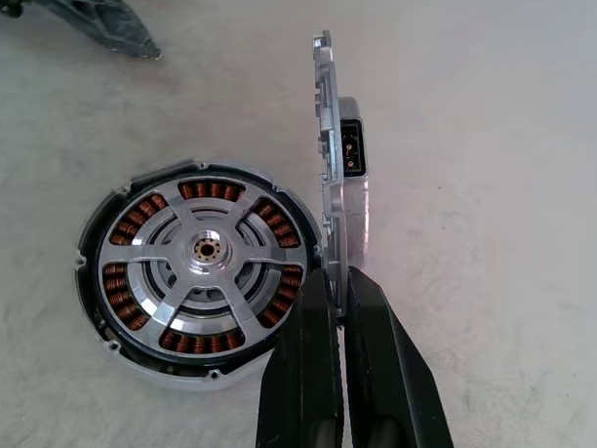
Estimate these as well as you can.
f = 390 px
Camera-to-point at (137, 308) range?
Roughly 12.9 cm.
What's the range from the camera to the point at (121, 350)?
Roughly 14.6 cm.
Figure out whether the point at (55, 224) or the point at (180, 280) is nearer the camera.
The point at (180, 280).
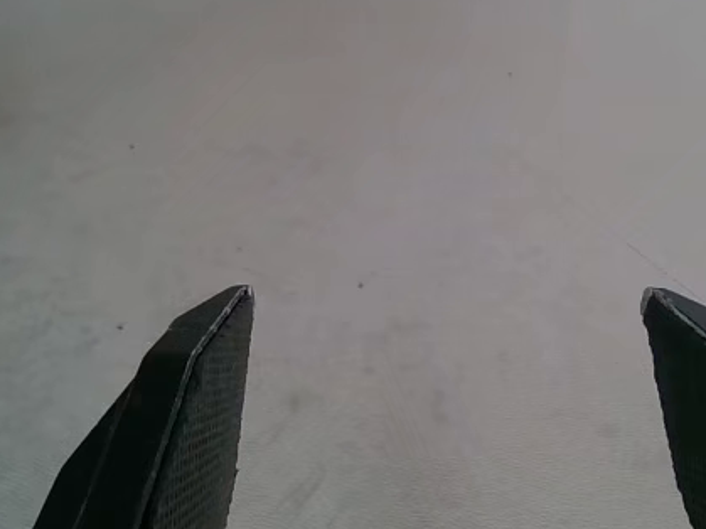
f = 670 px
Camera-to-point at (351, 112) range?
Roughly 26.7 cm.
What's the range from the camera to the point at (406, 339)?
Roughly 20.0 cm.
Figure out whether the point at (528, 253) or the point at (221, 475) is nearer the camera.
The point at (221, 475).
